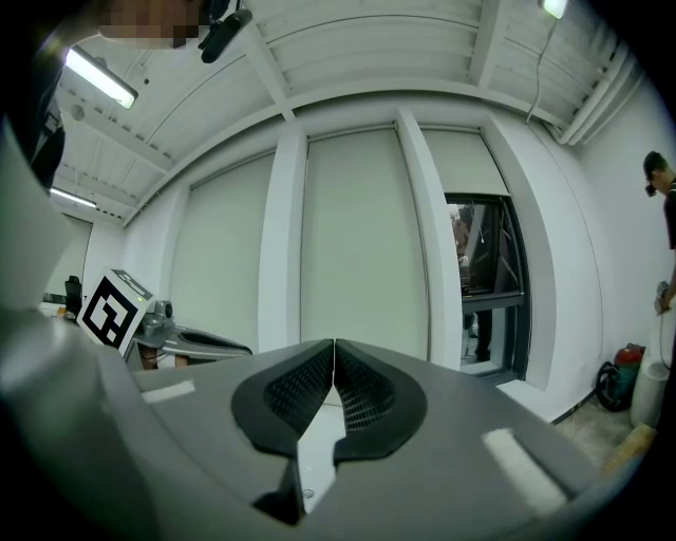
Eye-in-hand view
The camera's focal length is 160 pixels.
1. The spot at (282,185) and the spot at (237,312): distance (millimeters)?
~1023 millimeters
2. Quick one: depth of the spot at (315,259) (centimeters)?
I'd estimate 102.7 centimeters.
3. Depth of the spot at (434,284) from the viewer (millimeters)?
That's 767 millimeters.
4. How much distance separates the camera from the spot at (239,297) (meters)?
1.132 meters.
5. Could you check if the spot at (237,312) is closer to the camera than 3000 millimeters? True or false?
true
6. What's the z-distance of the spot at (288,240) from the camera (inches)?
Its depth is about 37.0 inches.
